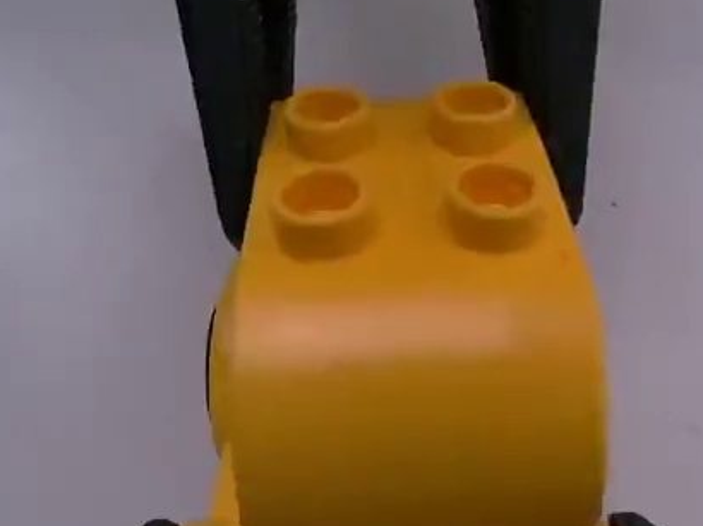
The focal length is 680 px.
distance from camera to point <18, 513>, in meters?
0.112

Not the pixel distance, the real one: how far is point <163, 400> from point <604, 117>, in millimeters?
142

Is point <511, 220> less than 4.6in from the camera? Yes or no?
yes

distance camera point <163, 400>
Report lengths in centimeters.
12.8

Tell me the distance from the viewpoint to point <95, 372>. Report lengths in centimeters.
13.4

